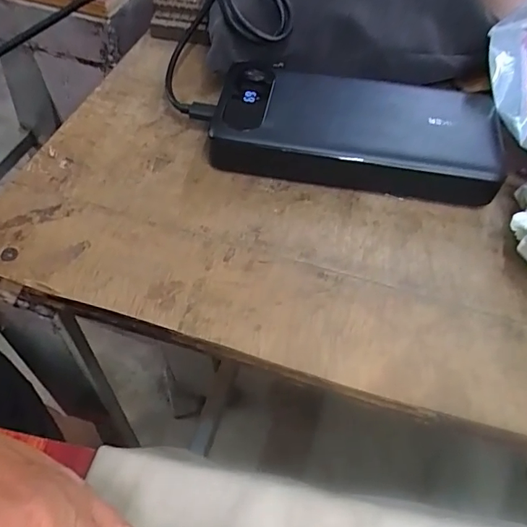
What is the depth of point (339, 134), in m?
0.26
